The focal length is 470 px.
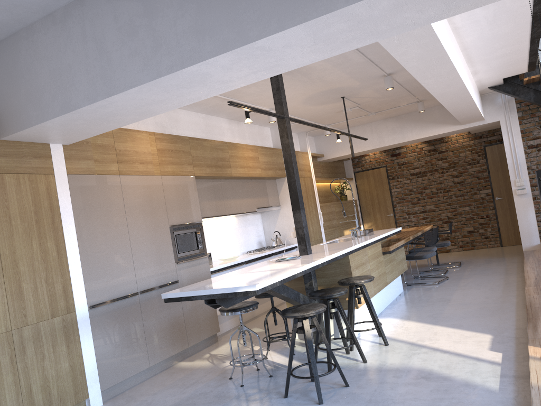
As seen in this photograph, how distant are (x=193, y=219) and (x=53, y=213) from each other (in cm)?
184

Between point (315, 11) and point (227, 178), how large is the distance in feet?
14.1

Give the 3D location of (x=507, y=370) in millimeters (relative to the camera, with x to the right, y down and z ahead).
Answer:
(1658, 1123, 3279)

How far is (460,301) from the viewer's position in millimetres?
5537

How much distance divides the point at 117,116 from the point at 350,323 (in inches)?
108

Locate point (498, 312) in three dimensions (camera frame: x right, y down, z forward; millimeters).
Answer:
(2342, 1047, 4812)

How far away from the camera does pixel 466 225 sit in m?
9.98

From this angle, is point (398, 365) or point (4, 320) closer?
point (4, 320)

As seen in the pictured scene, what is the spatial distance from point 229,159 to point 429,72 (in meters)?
2.93

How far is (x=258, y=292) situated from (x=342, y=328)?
1.40 metres

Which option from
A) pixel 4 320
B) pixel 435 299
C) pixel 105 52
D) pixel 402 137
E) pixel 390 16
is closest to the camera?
pixel 390 16

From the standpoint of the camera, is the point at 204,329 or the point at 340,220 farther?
the point at 340,220

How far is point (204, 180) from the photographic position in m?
6.12

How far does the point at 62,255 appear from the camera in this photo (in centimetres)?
386

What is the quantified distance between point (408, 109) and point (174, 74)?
644 centimetres

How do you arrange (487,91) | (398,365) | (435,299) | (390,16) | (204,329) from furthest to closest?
(487,91) → (435,299) → (204,329) → (398,365) → (390,16)

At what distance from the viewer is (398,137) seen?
8.82m

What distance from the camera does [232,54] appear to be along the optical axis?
2.60 meters

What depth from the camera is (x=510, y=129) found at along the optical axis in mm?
7940

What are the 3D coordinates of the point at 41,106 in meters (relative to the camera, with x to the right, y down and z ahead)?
(-1.61, -0.73, 3.30)

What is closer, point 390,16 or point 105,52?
point 390,16

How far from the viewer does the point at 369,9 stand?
2.31 meters

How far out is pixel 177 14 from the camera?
270 cm
